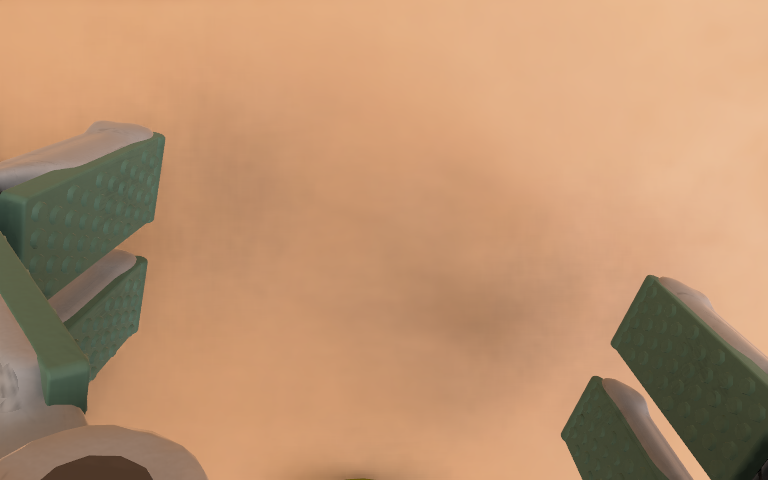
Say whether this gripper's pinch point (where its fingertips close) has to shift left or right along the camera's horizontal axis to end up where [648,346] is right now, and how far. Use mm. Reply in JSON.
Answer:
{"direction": "right", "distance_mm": 58}

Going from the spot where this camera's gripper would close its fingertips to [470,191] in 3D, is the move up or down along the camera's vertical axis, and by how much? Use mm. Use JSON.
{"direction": "up", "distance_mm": 28}

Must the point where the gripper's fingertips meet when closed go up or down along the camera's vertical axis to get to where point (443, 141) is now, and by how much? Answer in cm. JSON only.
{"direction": "up", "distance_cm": 4.1}

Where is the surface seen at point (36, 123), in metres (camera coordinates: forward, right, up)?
(0.140, -0.092, 0.031)

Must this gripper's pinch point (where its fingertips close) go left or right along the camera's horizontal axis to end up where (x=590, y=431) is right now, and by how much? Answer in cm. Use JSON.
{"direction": "right", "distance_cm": 5.0}

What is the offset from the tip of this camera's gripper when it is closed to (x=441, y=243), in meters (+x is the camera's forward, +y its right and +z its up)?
(0.025, 0.016, 0.014)

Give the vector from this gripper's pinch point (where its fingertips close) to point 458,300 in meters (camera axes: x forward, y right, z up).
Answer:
(0.032, 0.022, -0.003)

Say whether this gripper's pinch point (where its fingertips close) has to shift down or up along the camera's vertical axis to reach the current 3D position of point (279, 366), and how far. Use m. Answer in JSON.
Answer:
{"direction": "down", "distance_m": 0.026}

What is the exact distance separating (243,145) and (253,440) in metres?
0.102

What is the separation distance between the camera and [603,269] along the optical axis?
156mm

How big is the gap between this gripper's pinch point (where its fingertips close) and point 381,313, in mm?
34

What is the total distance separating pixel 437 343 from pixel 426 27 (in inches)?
3.61

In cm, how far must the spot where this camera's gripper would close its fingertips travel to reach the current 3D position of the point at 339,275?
3.2

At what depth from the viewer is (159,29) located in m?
0.131

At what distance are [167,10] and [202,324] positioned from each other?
0.089 m

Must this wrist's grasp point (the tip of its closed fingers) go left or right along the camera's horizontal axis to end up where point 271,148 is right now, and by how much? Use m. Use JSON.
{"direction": "left", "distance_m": 0.031}

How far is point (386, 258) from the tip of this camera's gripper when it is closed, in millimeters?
28

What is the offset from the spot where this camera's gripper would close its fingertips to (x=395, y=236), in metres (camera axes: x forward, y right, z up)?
(0.024, 0.003, 0.016)

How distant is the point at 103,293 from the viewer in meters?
0.107

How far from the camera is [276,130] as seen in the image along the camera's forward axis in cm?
14.1
